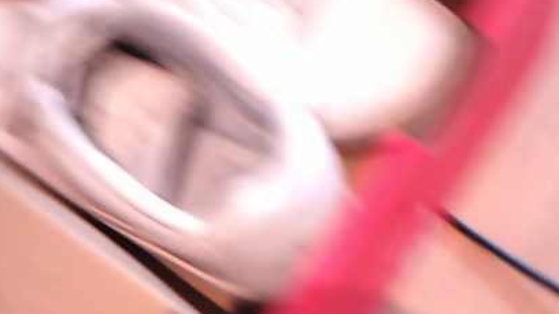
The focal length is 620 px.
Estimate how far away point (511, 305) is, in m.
0.27
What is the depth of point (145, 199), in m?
0.25
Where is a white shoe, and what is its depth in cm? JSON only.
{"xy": [110, 96], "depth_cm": 30.7}
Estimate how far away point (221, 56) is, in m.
0.26
